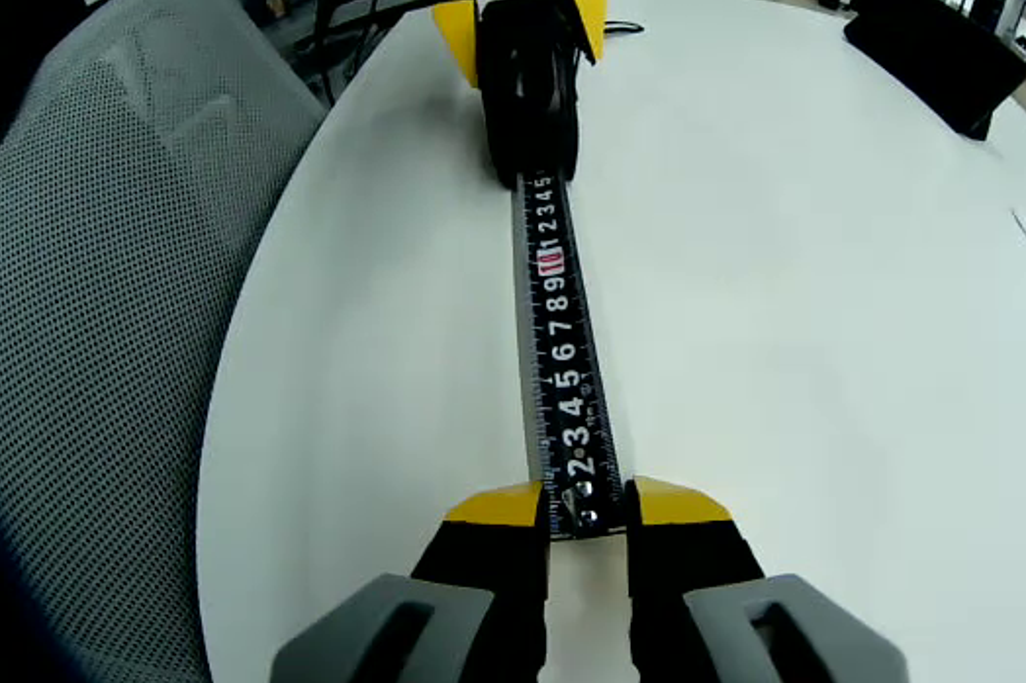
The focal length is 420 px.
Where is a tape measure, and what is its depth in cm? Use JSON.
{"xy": [584, 484], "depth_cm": 11.0}
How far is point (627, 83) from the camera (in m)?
0.275
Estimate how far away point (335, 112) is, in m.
0.272
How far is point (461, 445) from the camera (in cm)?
13.5
